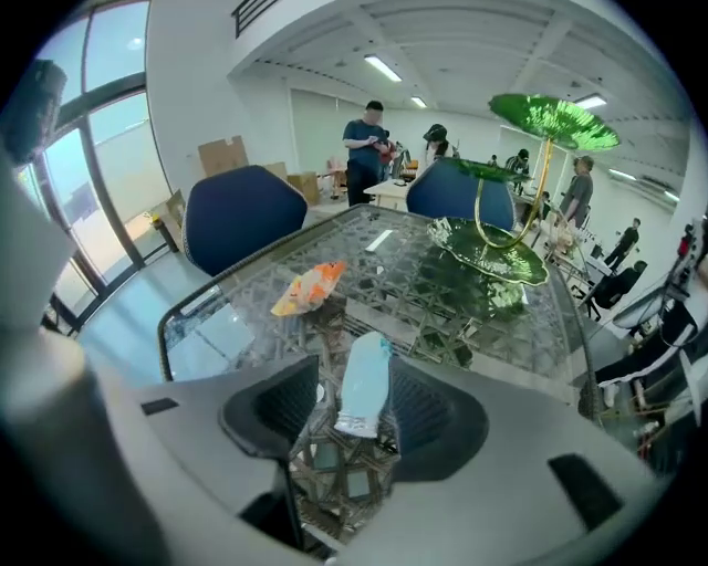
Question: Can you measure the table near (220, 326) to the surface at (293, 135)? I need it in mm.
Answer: The distance is about 4082 millimeters.

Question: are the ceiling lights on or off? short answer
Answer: on

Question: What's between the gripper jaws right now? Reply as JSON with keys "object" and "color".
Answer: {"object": "small wrapped packet", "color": "light blue"}

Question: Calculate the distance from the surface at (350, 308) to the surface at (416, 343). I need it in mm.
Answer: About 98 millimeters, straight-line.

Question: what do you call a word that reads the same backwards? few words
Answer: a palindrome

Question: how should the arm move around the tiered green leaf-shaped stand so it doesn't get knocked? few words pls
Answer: slowly, keeping clear of the thin stem

